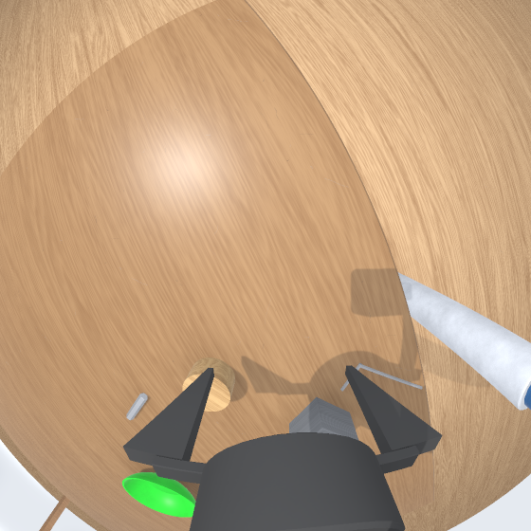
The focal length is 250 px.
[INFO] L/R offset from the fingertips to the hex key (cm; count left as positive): -9.2
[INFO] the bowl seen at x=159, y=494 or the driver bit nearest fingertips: driver bit
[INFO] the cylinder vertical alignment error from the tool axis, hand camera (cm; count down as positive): 2.1
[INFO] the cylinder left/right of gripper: left
